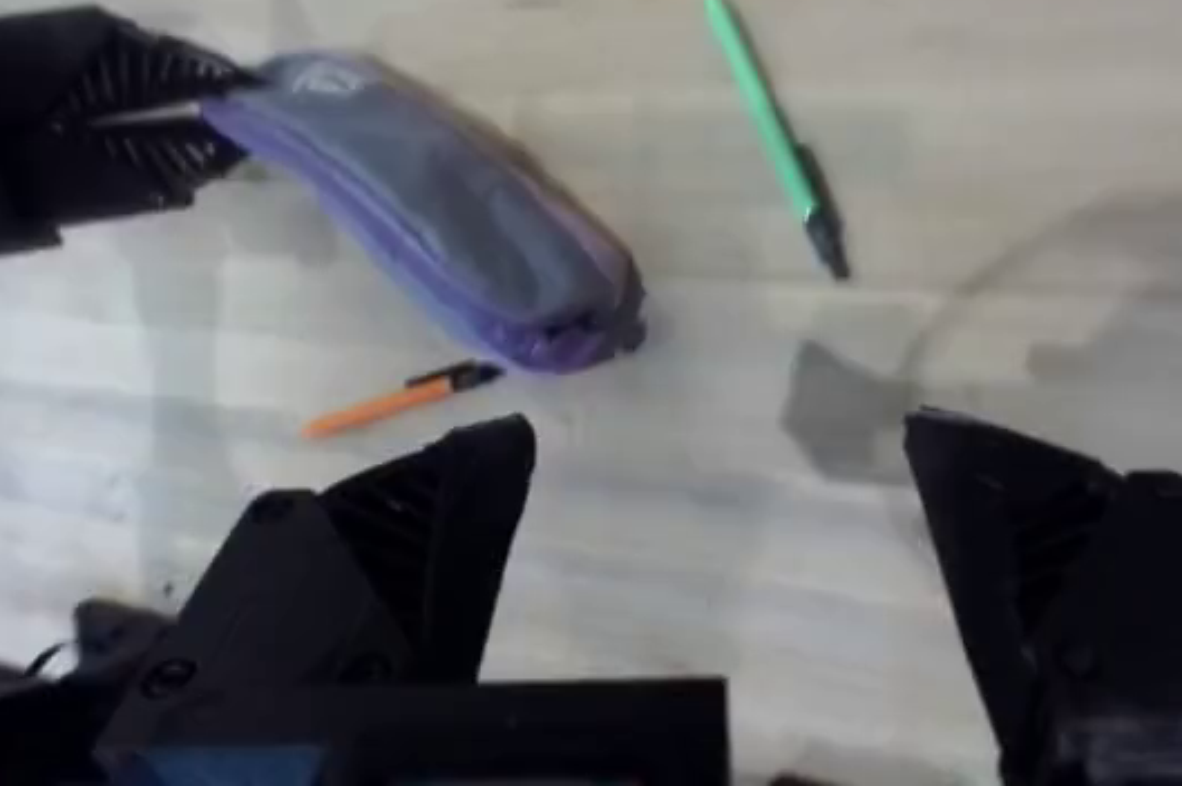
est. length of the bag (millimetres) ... 215
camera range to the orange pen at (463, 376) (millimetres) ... 431
